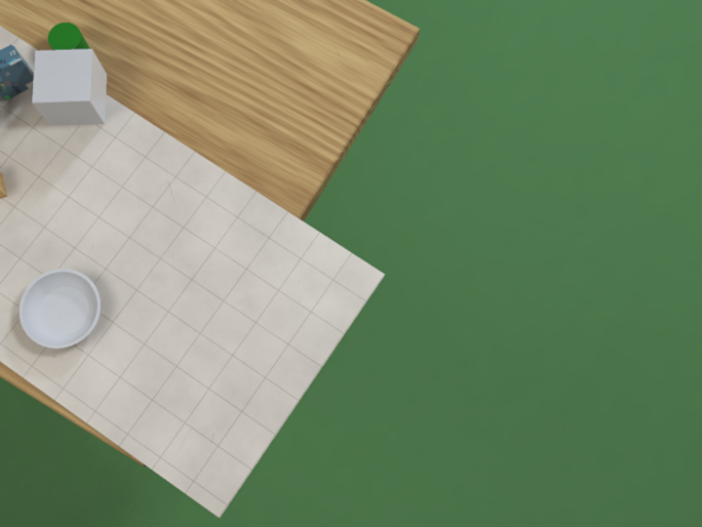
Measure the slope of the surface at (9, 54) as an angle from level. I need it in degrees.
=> Approximately 0 degrees
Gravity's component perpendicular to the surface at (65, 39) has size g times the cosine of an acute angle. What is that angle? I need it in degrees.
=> Approximately 0 degrees
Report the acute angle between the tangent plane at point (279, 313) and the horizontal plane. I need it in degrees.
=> Approximately 0 degrees
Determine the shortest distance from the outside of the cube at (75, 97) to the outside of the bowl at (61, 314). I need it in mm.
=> Approximately 153 mm
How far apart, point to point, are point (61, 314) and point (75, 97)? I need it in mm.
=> Approximately 207 mm
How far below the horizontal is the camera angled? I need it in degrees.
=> Approximately 75 degrees
